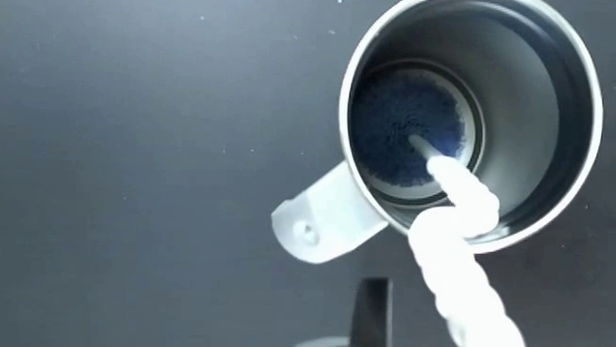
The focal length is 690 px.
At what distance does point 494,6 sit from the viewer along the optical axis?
0.724 ft

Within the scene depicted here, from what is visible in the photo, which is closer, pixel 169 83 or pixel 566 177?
pixel 566 177

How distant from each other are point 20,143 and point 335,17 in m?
0.211

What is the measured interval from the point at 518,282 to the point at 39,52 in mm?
336

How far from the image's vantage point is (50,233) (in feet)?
1.520

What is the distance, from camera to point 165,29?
17.90 inches

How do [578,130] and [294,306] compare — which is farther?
[294,306]

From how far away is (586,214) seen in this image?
1.444ft

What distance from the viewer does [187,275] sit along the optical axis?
0.459m

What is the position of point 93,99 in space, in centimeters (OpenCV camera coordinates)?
(-13.1, -4.4, 45.9)

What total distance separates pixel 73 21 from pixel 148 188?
0.110m

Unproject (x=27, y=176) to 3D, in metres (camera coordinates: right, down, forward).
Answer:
(-0.173, 0.004, 0.463)

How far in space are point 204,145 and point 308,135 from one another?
0.066 metres

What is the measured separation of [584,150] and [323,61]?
0.256m

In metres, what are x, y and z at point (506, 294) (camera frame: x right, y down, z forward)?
(0.133, 0.081, 0.445)

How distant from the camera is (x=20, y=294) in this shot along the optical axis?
0.466 meters

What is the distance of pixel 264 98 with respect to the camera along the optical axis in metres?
0.452

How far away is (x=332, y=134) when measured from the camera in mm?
450

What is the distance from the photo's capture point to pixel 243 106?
453 mm

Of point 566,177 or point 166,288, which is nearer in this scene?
point 566,177

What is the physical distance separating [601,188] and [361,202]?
0.275m
